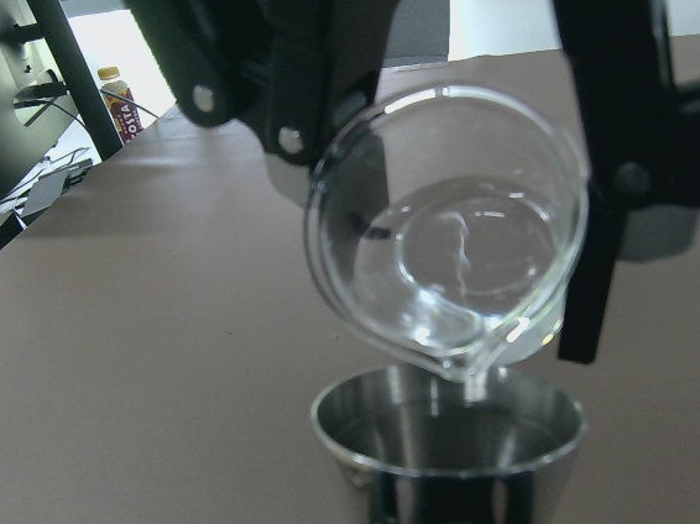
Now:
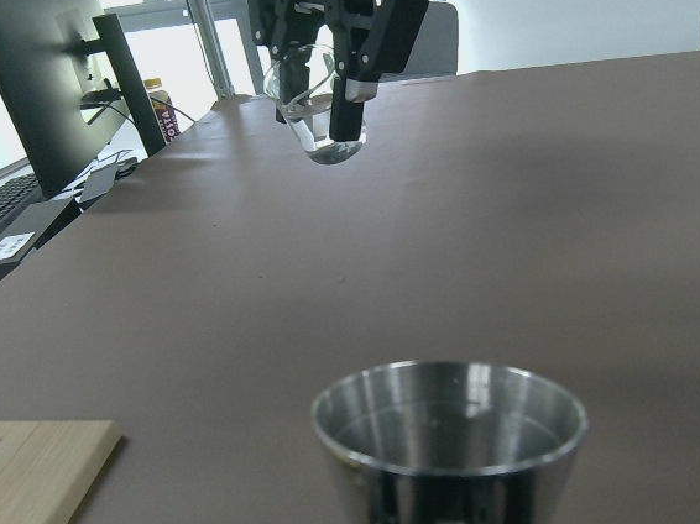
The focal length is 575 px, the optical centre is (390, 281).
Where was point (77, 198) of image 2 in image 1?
[19, 211]
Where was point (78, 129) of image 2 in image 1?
[14, 131]
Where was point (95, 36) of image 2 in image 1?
[32, 20]
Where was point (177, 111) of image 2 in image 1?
[137, 106]
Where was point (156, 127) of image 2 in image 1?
[110, 127]
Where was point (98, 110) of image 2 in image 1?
[38, 108]
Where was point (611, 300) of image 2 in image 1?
[699, 372]
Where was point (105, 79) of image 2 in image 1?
[49, 70]
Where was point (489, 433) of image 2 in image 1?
moved
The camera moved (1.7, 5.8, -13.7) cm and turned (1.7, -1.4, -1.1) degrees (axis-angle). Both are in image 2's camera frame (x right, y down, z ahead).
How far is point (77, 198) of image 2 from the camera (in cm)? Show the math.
Same point in image 1: (19, 211)
Lens distortion: small
With the camera's turn undone = (19, 211) rotated by (-1.7, 1.4, 1.1) degrees = (41, 222)
Shift in x = 41 - 77 = -36 px
Pixels from centre = 41 - 390 = -349 px
Depth = (focal length * move right - pixels from centre * move ahead) / shift = (575 * 1.7 - (-349) * (-13.7)) / (-36) = (977.5 - 4781.3) / (-36) = -3803.8 / (-36) = 105.7 cm
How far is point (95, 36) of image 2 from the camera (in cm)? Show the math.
Same point in image 1: (32, 20)
Lens distortion: small
With the camera's turn undone = (32, 20) rotated by (-1.7, 1.4, 1.1) degrees = (60, 37)
Shift in x = 60 - 95 = -35 px
Pixels from centre = 60 - 390 = -330 px
Depth = (focal length * move right - pixels from centre * move ahead) / shift = (575 * 1.7 - (-330) * (-13.7)) / (-35) = (977.5 - 4521) / (-35) = -3543.5 / (-35) = 101.2 cm
